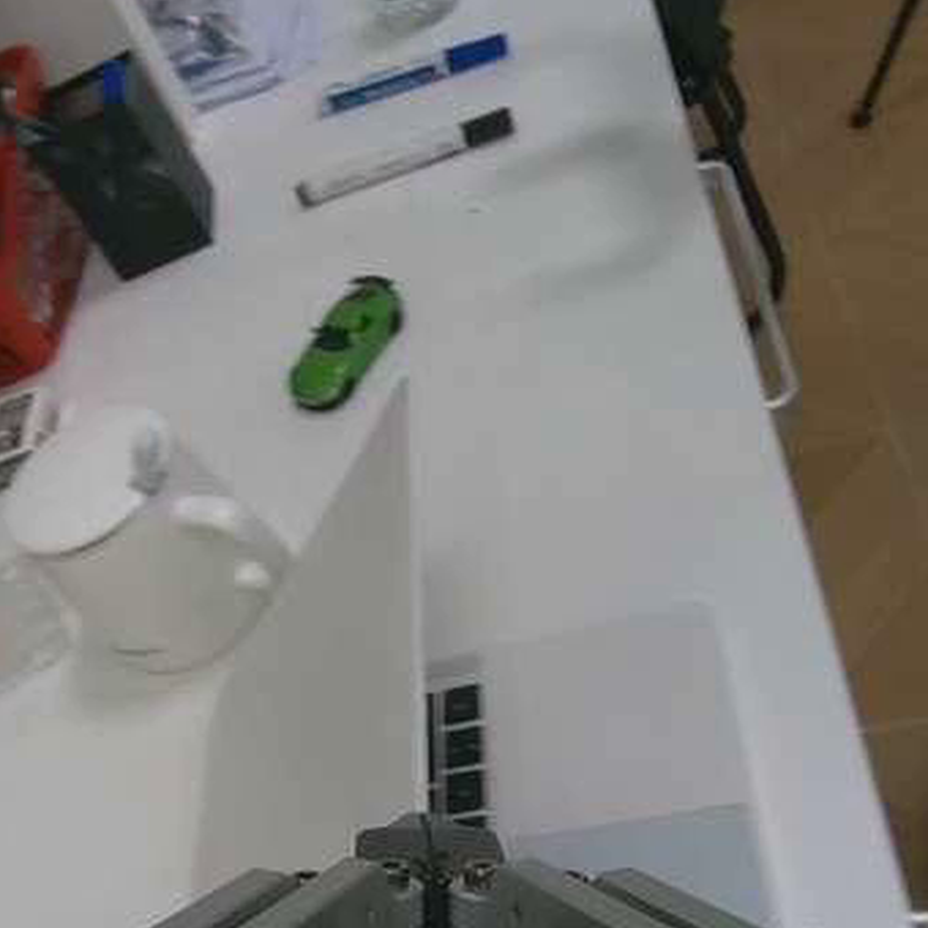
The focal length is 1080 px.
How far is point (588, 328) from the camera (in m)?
0.535
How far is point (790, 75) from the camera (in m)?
1.867
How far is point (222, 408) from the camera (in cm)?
61.6
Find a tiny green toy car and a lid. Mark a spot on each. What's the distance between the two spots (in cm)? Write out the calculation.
Tiny green toy car: at (361, 323), depth ≈ 57.5 cm
Lid: at (102, 462), depth ≈ 46.4 cm
Offset in the image plane ≈ 14.2 cm
Depth offset = 57.5 − 46.4 = 11.1 cm
Total distance = √(offset in the image plane² + depth offset²) = √(14.2² + 11.1²) = 18.0 cm
